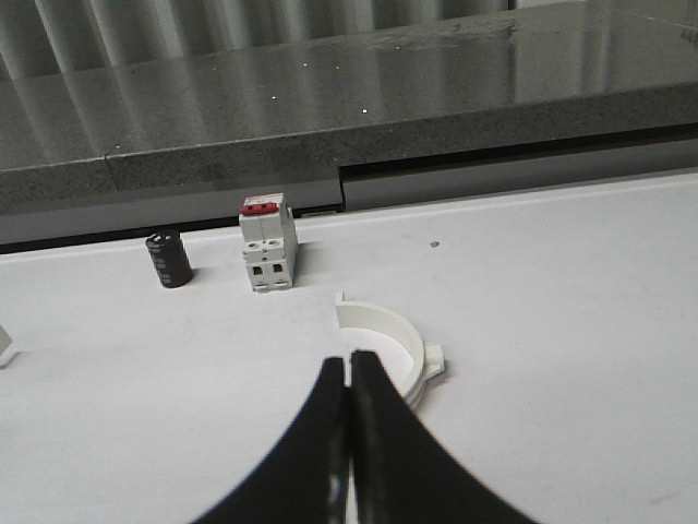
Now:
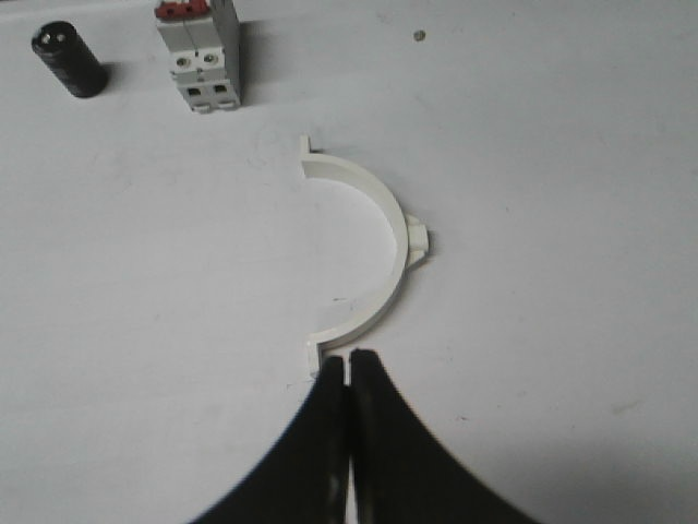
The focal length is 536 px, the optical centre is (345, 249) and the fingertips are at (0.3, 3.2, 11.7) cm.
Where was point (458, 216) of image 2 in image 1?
[472, 349]
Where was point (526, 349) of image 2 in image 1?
[544, 447]
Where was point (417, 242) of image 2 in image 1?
[432, 356]
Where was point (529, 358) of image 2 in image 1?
[548, 455]
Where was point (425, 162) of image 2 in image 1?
[442, 314]
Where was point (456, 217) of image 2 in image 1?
[470, 350]
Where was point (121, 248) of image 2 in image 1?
[176, 377]
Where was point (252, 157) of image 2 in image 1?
[296, 317]
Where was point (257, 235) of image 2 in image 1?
[293, 365]
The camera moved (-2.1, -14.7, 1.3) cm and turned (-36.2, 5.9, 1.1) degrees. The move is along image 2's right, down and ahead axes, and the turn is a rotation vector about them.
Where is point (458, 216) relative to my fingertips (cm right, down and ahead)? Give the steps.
Same point in image 1: (472, 349)
Lens distortion: small
Without the rotation = (472, 349) rotated by (36.2, -5.9, -1.1) degrees = (420, -9)
Disparity in y = -9 − 216 = -225 px
Pixels from centre = -9 − 249 = -258 px
Depth = (focal length × move down − pixels from centre × move ahead) / disparity = (536 × (-14.7) − (-258) × 1.3) / (-225) = (-7879.2 − (-335.4)) / (-225) = -7543.8 / (-225) = 33.5 cm
Right of the camera = (x − centre x) × depth / focal length = (458 − 345) × 33.5 / 536 = 7.1 cm
Down from the camera = (y − centre y) × depth / focal length = (216 − 249) × 33.5 / 536 = -2.1 cm
From the fingertips = (right, down, depth) − fingertips = (7.1, -2.1, 33.5) − (0.3, 3.2, 11.7) = (6.8, -5.3, 21.8) cm
Between the fingers? no
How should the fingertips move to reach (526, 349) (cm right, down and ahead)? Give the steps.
Same point in image 1: (544, 447)
Lens distortion: small
Without the rotation = (544, 447) rotated by (36.2, -5.9, -1.1) degrees = (478, 92)
Disparity in y = 92 − 349 = -257 px
Pixels from centre = 92 − 249 = -157 px
Depth = (focal length × move down − pixels from centre × move ahead) / disparity = (536 × (-14.7) − (-157) × 1.3) / (-257) = (-7879.2 − (-204.1)) / (-257) = -7675.1 / (-257) = 29.9 cm
Right of the camera = (x − centre x) × depth / focal length = (526 − 345) × 29.9 / 536 = 10.1 cm
Down from the camera = (y − centre y) × depth / focal length = (349 − 249) × 29.9 / 536 = 5.6 cm
From the fingertips = (right, down, depth) − fingertips = (10.1, 5.6, 29.9) − (0.3, 3.2, 11.7) = (9.8, 2.4, 18.2) cm
Between the fingers? no
